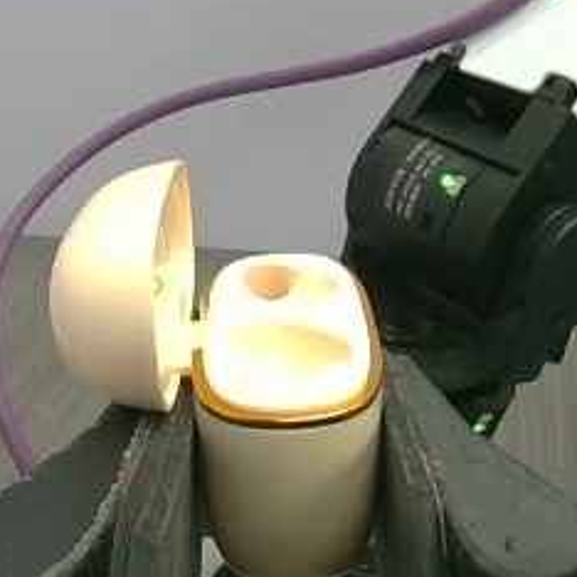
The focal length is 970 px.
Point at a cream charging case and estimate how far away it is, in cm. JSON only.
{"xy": [284, 358], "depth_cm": 11.6}
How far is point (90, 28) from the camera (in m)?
0.822
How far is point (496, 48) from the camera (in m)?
0.313
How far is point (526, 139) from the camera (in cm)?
28.9
